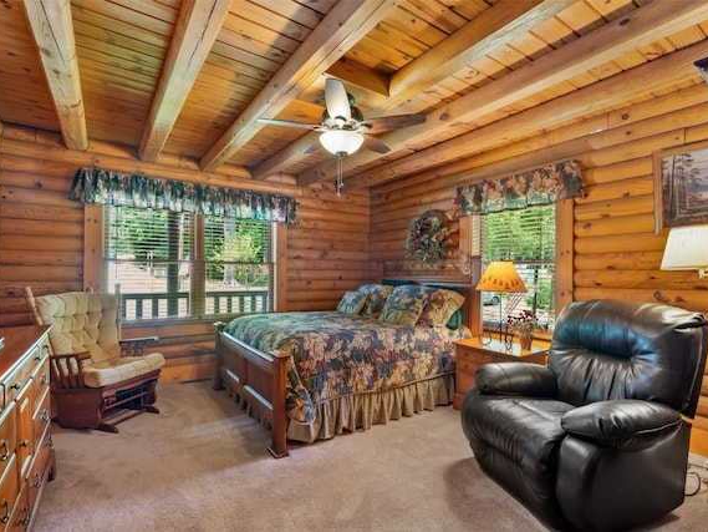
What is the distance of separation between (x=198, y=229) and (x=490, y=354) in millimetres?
3456

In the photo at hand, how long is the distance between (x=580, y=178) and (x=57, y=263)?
4.91 meters

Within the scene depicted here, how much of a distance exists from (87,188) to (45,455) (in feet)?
8.72

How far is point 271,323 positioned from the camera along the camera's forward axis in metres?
3.57

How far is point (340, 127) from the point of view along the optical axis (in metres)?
2.58

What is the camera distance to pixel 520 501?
6.84ft

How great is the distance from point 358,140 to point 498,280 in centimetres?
161

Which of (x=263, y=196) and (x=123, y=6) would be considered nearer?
(x=123, y=6)

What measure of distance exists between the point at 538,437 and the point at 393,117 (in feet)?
6.79

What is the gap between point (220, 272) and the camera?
468cm

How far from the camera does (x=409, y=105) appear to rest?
3016mm

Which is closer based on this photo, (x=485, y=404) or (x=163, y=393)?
(x=485, y=404)

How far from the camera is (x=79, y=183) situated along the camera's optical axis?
378cm

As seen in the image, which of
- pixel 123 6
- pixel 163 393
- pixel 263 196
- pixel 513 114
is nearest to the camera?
pixel 123 6

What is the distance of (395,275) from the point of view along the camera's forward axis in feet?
17.4

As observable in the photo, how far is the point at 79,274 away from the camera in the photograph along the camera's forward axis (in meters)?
3.86

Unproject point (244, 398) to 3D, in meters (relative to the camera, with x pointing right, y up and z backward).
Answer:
(-0.94, -1.14, -3.30)

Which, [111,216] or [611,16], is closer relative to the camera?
[611,16]

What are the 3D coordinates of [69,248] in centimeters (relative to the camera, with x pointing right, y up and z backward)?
(-285, 17, -382)

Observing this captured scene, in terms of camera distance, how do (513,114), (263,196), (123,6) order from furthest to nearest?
(263,196) → (513,114) → (123,6)

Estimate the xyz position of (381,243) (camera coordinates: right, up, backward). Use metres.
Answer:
(0.40, 0.33, -5.57)

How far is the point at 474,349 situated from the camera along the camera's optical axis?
3.28 m

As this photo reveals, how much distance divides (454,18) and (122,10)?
5.70 feet
